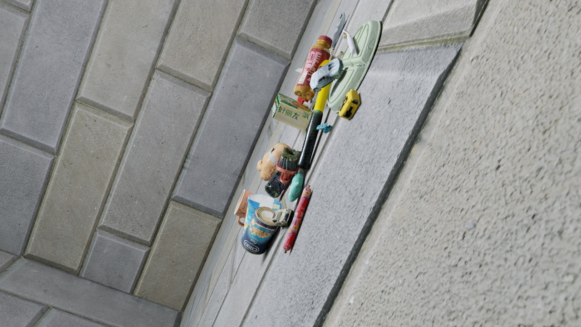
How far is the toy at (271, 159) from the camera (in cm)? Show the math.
Edges: (283, 143), (261, 179)
True span ≈ 14.1 cm
Span in the image = √((283 − 261)² + (179 − 143)²) = 42 px
Focal length ≈ 420 px
Distance = focal length × true span / span in the image = 420 × 14.1 / 42 = 141.0 cm
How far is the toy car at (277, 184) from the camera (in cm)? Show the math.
Edges: (281, 172), (267, 193)
True span ≈ 7.4 cm
Span in the image = √((281 − 267)² + (193 − 172)²) = 25 px
Distance = focal length × true span / span in the image = 420 × 7.4 / 25 = 124.3 cm
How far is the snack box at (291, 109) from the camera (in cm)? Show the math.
Edges: (273, 104), (310, 120)
True span ≈ 13.3 cm
Span in the image = √((310 − 273)² + (120 − 104)²) = 40 px
Distance = focal length × true span / span in the image = 420 × 13.3 / 40 = 139.7 cm
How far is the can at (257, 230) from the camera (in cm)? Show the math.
Edges: (272, 209), (249, 252)
True span ≈ 13.1 cm
Span in the image = √((272 − 249)² + (252 − 209)²) = 49 px
Distance = focal length × true span / span in the image = 420 × 13.1 / 49 = 112.3 cm
